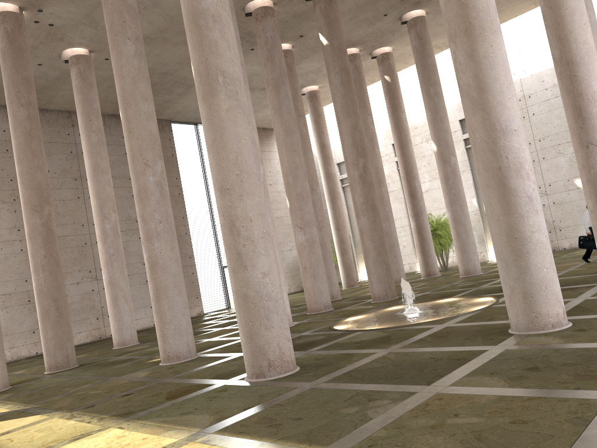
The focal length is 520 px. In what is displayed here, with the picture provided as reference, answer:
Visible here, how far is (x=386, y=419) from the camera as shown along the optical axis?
494 cm

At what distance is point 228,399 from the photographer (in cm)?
698

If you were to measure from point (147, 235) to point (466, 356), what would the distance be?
7476mm

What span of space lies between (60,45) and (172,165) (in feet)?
33.2

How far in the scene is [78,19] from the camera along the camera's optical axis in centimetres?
1634

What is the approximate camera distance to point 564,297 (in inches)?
405

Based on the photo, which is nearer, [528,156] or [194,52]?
[528,156]

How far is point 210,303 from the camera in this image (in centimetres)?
2758

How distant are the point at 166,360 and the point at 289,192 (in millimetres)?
7290

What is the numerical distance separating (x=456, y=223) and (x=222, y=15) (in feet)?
45.5

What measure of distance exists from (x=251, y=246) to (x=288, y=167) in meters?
9.18

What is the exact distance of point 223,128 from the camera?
811 centimetres

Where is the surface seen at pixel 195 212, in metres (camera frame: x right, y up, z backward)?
(-5.56, 0.64, -27.79)

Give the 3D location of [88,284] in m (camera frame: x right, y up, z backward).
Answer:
(-9.30, -2.70, -22.88)

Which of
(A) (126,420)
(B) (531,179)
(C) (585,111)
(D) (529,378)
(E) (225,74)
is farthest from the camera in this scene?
(C) (585,111)

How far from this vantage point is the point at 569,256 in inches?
783

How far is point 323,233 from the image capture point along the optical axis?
2043 cm

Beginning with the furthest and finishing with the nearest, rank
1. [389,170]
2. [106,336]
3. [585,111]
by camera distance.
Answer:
[389,170]
[106,336]
[585,111]

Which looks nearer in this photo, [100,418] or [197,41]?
[100,418]

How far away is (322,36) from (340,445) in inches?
588

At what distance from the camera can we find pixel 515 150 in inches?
301

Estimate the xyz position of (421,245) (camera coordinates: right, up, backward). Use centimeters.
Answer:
(542, -94, -2272)

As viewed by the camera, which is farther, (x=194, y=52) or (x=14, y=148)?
(x=14, y=148)
